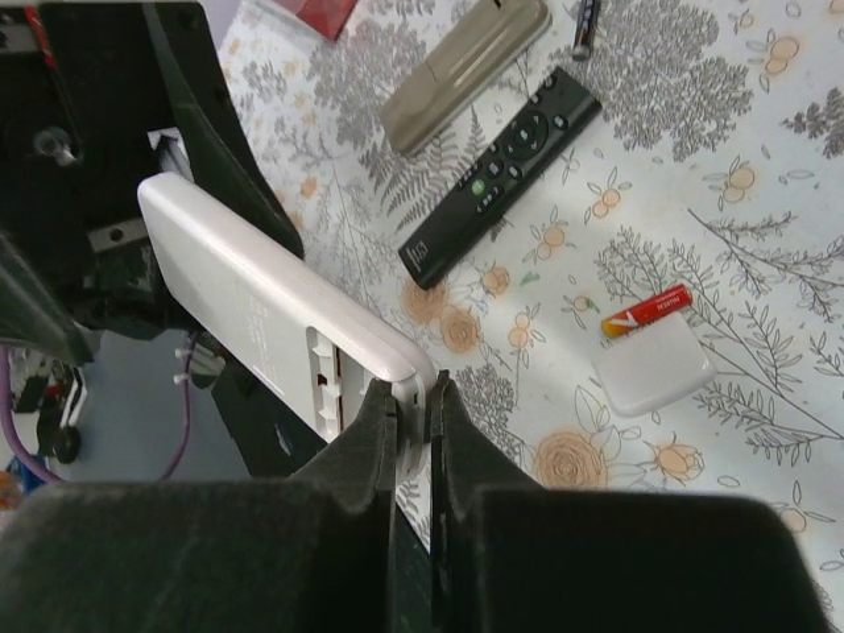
So how long's the black remote located at (561, 108)? [cm]
14.7 cm
How far does the camera sit from the black remote located at (561, 108)? [cm]
28.6 cm
